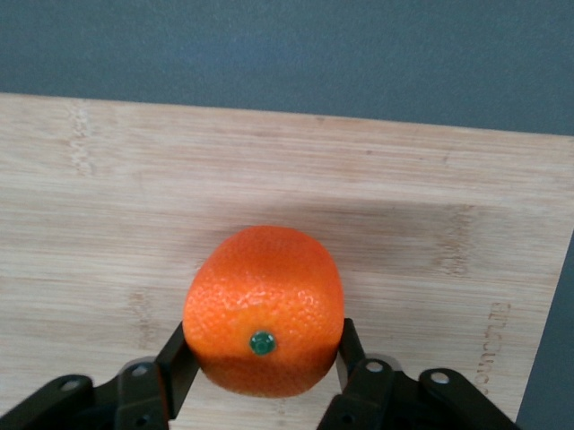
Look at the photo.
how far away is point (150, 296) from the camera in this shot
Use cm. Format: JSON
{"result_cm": 18.0}
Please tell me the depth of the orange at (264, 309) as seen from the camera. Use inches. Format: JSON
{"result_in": 4.6}
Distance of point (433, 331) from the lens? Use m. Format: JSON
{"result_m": 0.181}
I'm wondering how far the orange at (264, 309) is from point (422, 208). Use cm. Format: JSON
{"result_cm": 9.3}
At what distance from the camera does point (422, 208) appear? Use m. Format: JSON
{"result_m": 0.165}
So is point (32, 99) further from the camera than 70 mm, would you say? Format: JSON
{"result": true}
